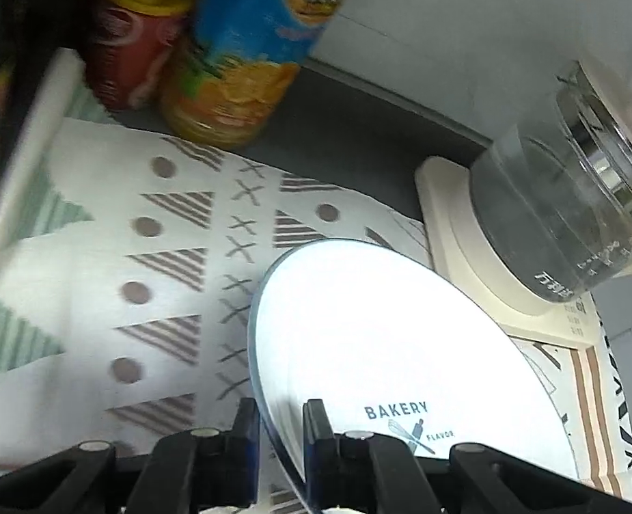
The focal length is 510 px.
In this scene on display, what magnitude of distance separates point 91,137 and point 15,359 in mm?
147

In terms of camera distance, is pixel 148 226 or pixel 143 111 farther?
pixel 143 111

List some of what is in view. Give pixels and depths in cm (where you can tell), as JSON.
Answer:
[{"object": "plate", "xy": [380, 353]}, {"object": "patterned cloth", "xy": [167, 270], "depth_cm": 28.3}]

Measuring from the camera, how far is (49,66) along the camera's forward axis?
237 mm

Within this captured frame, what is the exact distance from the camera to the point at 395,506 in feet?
0.24

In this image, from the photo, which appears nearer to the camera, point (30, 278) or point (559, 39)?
point (30, 278)

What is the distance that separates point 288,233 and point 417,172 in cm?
15.2

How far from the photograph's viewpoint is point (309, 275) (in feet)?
0.64

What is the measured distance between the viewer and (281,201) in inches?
13.87

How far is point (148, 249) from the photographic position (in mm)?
285

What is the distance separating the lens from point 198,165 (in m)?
0.33

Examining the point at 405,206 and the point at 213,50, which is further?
the point at 405,206

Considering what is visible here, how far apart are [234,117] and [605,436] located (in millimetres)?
442

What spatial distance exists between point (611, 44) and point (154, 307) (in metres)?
0.43

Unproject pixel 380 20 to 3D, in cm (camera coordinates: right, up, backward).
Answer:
(5.2, 18.4, -36.5)

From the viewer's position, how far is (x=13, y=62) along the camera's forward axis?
0.21 m

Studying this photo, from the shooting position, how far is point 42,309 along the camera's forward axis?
0.772 ft

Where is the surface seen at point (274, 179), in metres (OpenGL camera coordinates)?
(-0.029, 0.055, -0.356)
